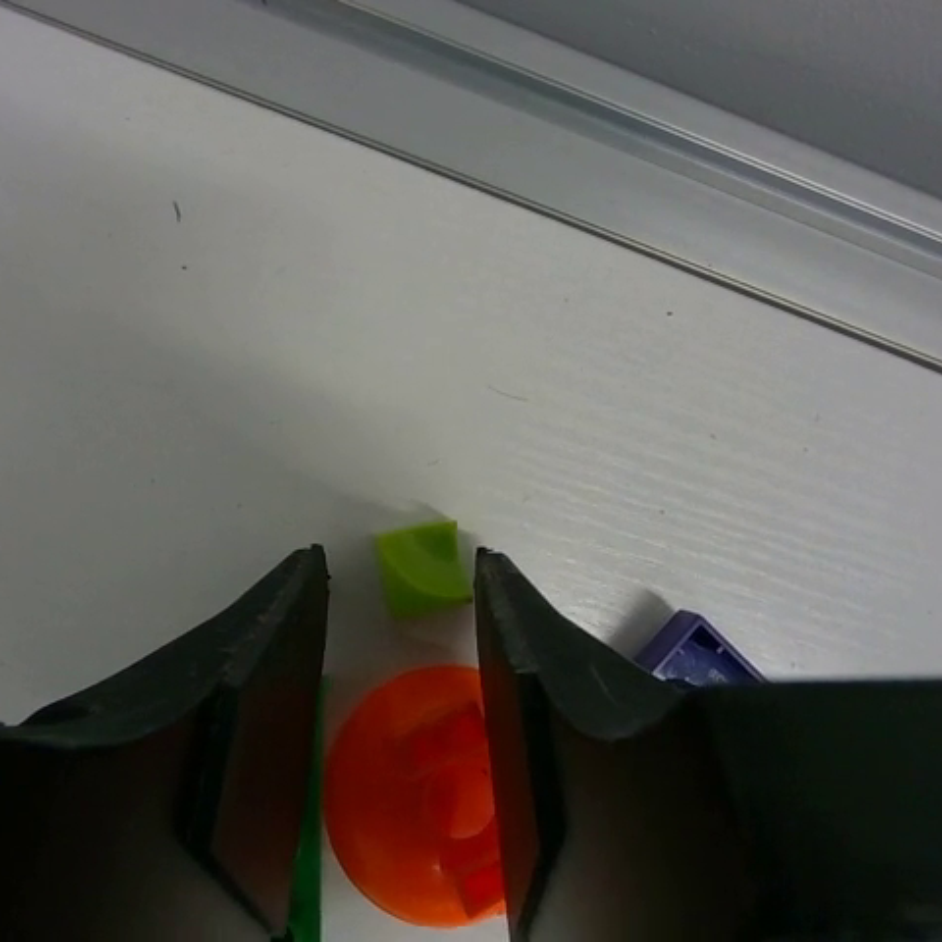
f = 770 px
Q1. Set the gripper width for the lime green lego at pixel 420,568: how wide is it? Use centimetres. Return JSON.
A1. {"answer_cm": 1.6}

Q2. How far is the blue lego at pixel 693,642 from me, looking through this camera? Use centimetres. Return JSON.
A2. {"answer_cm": 15.3}

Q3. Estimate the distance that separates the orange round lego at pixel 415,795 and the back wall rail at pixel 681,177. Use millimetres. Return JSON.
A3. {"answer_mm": 146}

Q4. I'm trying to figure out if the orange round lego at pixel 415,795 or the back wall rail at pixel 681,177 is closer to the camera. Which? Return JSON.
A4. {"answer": "orange round lego"}

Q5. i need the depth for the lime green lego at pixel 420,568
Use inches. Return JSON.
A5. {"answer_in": 5.9}

